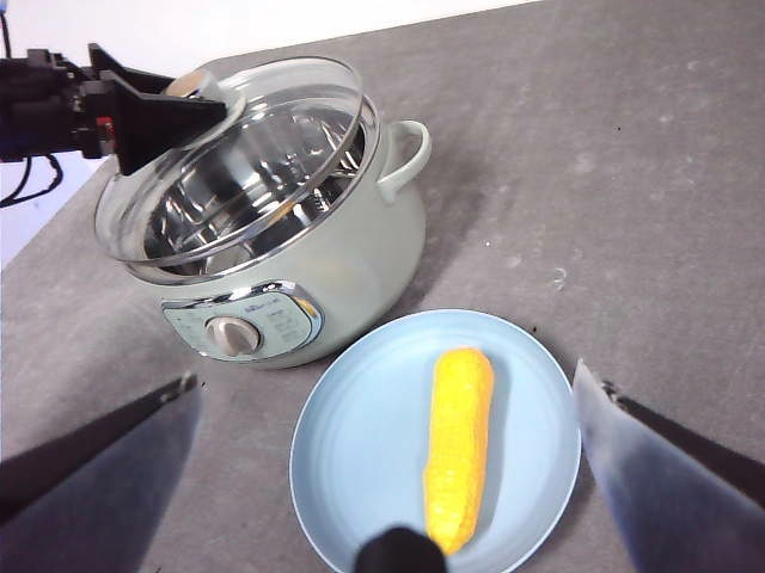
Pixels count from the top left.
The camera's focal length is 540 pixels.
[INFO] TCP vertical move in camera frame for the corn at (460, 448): Down.
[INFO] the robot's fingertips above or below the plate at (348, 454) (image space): Above.
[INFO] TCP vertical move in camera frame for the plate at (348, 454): Down.
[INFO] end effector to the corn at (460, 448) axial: 6 inches.
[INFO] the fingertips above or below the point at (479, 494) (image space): Above.
